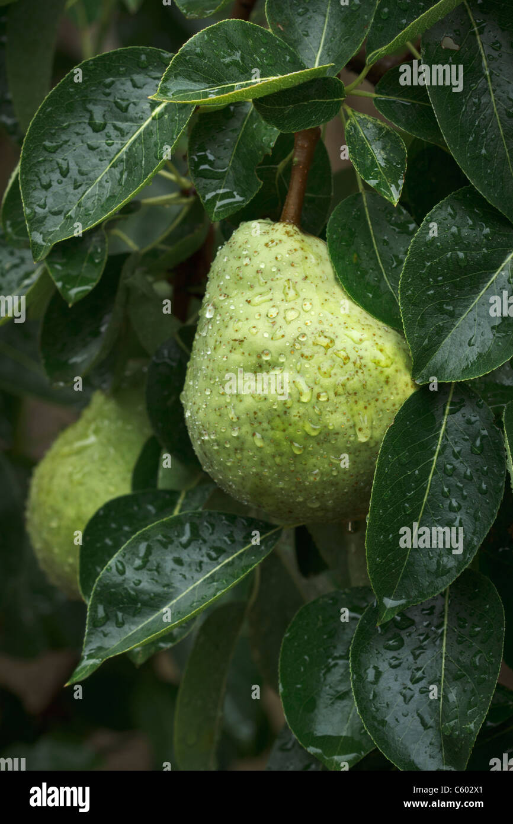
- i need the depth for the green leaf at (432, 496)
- about 35.5 cm
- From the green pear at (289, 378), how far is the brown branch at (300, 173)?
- about 6.8 cm
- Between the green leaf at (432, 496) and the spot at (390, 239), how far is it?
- about 8.1 cm
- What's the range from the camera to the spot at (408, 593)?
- about 34.9 cm
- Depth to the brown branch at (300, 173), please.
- about 37.9 cm
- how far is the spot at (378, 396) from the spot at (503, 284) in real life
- about 4.8 cm
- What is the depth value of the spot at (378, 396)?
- about 36.3 cm
